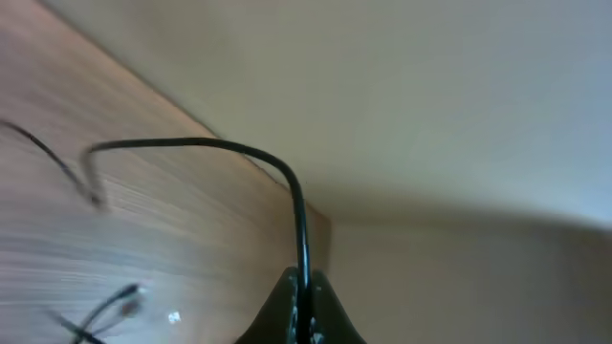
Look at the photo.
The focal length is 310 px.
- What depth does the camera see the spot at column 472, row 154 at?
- It's about 0.504 meters away.
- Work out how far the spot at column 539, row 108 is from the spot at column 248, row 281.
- Roughly 0.552 meters.
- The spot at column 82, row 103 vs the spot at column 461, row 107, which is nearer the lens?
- The spot at column 82, row 103 is closer.
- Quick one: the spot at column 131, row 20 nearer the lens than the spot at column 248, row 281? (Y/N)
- Y
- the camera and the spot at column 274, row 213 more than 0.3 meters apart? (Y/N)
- Y
